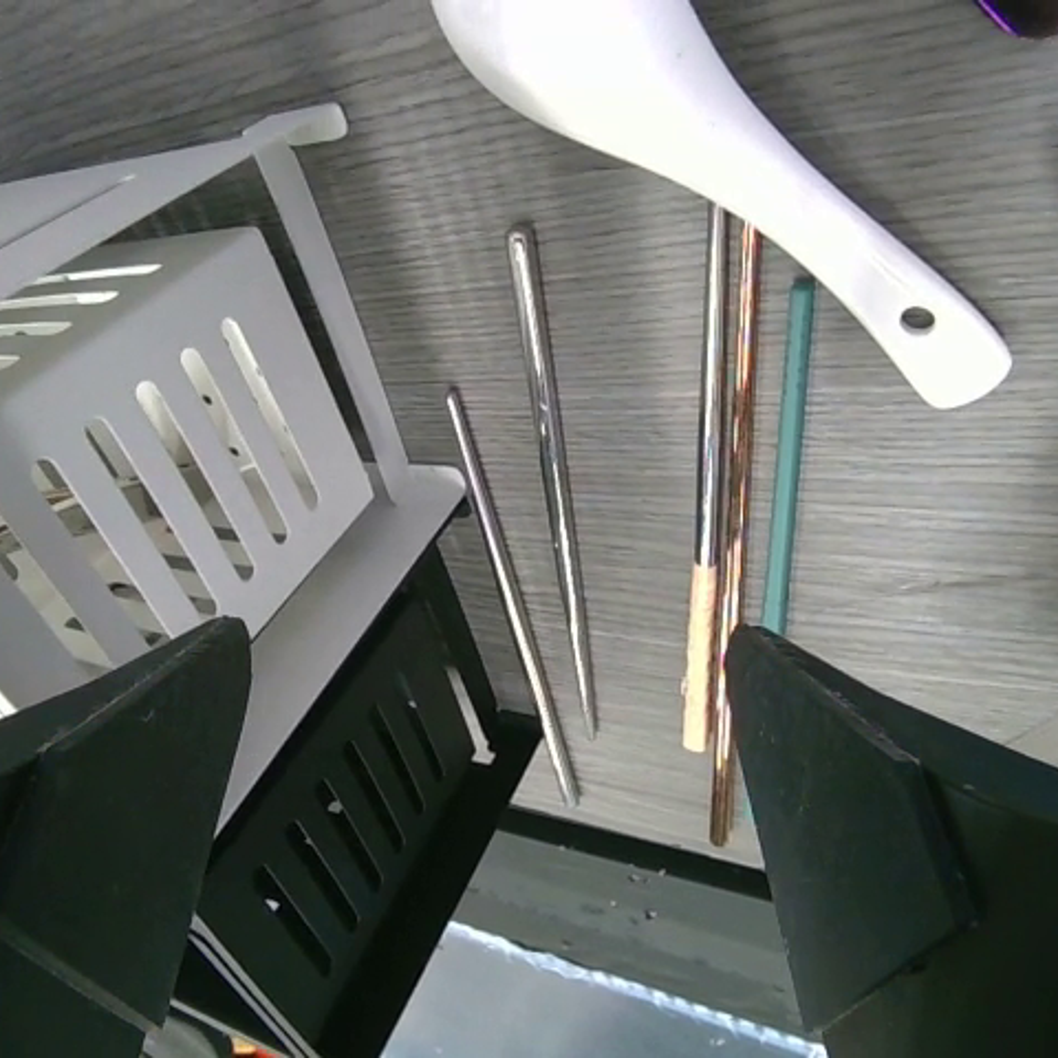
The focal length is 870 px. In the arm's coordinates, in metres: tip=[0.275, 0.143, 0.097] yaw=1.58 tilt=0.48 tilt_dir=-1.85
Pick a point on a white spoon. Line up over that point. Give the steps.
White spoon: pixel (624, 78)
Where the gripper would land: (646, 394)
Error right in the image ~ -0.005 m
Error up in the image ~ 0.073 m
Image right, in the arm's axes = (cos(yaw), sin(yaw)) = (cos(1.58), sin(1.58)) = (-0.009, 1.000)
Image up, in the arm's axes = (-sin(yaw), cos(yaw)) = (-1.000, -0.009)
Move = error right * image right + error up * image up = -0.005 * (-0.009, 1.000) + 0.073 * (-1.000, -0.009) = (-0.073, -0.006) m
Target = tip + move = (0.275, 0.143) + (-0.073, -0.006) = (0.202, 0.137) m
Distance to move = sqrt((-0.073)**2 + (-0.006)**2) = 0.073 m
Already lined up (within 0.02 m)? 0.073 >= 0.02, so no
